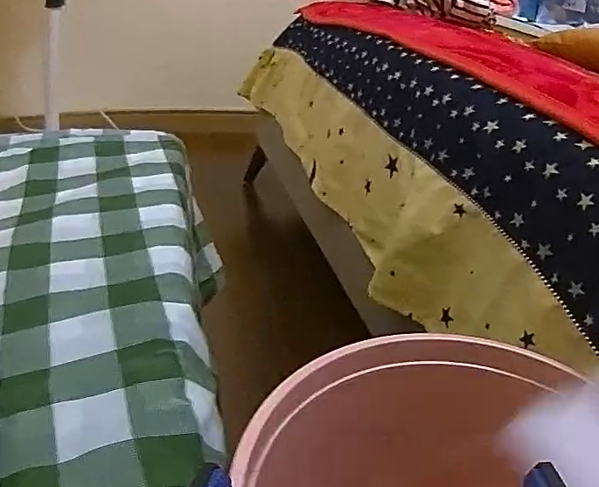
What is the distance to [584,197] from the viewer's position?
31.0 centimetres

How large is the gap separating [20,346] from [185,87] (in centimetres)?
136.7

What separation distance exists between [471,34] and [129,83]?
1.068 metres

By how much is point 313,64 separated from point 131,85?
2.582 feet

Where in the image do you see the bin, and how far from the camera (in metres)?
(290,427), 0.246 metres

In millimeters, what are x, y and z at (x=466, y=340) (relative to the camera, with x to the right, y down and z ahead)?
(96, 55, 298)

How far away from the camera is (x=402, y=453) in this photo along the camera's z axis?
31.4 cm

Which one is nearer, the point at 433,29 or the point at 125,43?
the point at 433,29

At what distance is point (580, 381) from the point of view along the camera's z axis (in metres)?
0.279

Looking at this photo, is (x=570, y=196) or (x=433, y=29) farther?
(x=433, y=29)

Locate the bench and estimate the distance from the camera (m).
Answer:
(89, 252), 0.310 m

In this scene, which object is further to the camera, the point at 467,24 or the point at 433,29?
the point at 467,24

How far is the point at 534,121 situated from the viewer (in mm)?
367

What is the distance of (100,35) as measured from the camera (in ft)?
4.381

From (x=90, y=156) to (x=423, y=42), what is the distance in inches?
14.62

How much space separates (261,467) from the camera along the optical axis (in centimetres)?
21.2

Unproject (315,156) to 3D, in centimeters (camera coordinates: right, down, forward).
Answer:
(2.1, -12.6, 77.2)

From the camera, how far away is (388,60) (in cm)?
60.4

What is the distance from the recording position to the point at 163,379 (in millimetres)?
222
